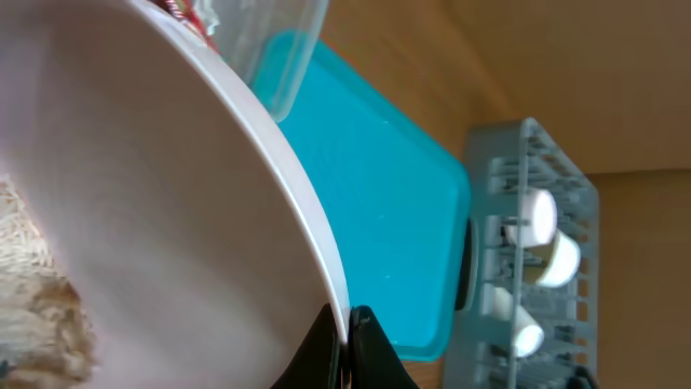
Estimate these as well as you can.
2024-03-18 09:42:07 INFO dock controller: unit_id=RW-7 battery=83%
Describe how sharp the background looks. The background is blurry and out of focus.
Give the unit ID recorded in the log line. RW-7
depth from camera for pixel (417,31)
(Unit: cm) 52.5
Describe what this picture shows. A large, pale curved rim fills the left side above dark gripper tips, with a bright blue tray or board, a clear plastic container and a grey slatted basket holding white items on a brown surface.
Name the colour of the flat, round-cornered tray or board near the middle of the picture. Bright blue
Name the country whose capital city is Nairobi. Nairobi is the capital of Kenya.
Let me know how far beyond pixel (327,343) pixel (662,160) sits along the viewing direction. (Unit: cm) 78.9
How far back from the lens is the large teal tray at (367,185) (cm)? 43.1
